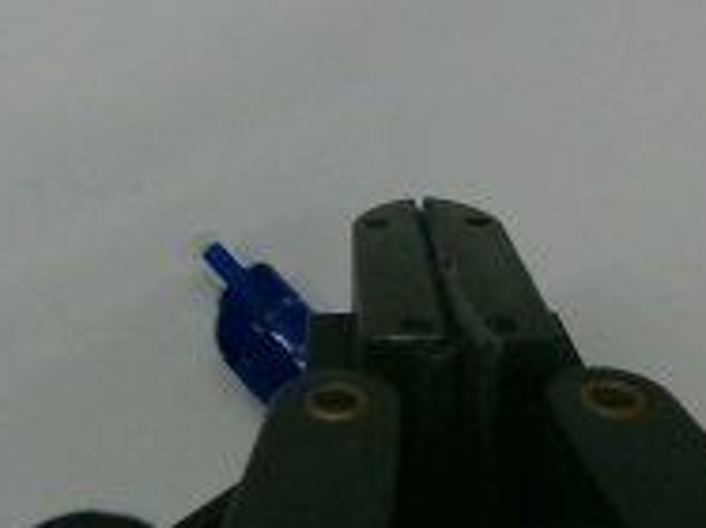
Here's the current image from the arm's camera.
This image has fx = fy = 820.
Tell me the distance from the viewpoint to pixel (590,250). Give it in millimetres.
142 mm

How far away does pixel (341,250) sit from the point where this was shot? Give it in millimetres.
147 mm

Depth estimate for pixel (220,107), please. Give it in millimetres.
161 mm

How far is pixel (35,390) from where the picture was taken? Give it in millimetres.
143 mm

